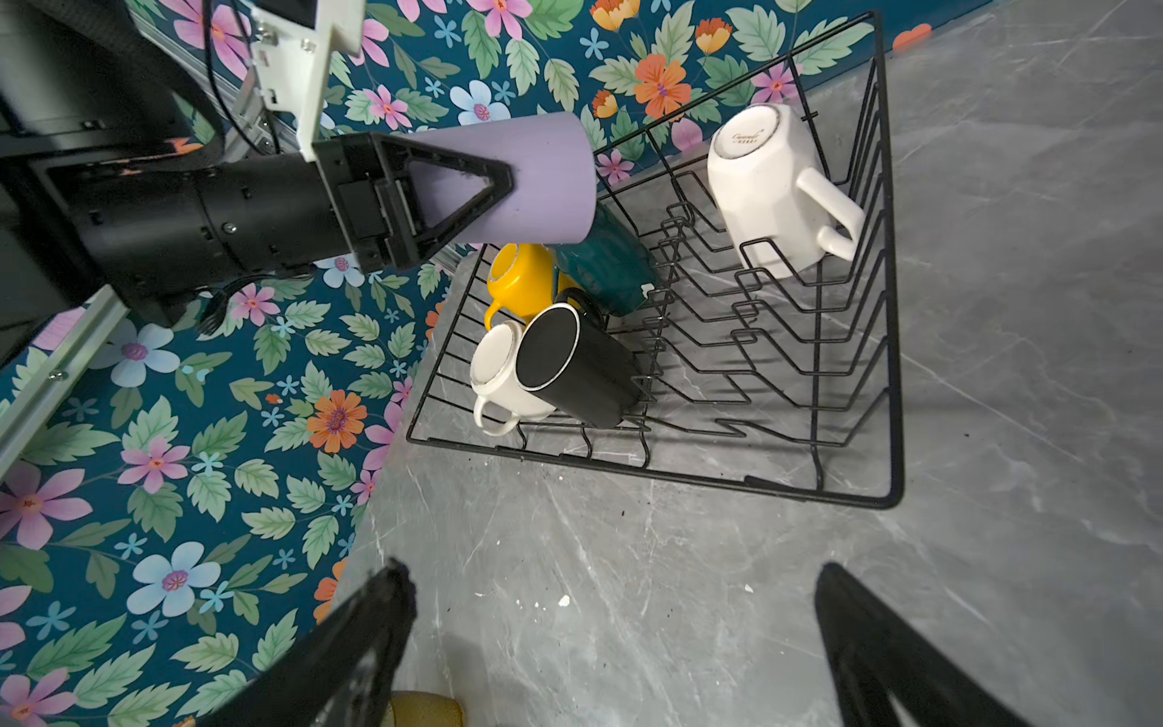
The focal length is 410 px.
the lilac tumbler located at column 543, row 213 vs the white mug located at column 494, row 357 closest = the lilac tumbler
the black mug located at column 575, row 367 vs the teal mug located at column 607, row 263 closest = the black mug
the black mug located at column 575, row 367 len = 12.4 centimeters
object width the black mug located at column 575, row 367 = 7.5 centimeters
